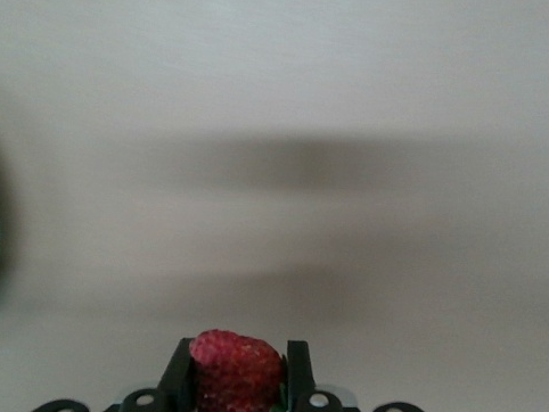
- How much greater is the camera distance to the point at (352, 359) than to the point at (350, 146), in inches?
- 1.4 in
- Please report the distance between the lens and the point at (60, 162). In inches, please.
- 9.8 in
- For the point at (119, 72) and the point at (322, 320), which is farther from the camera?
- the point at (322, 320)
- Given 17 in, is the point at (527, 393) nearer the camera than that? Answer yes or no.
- yes
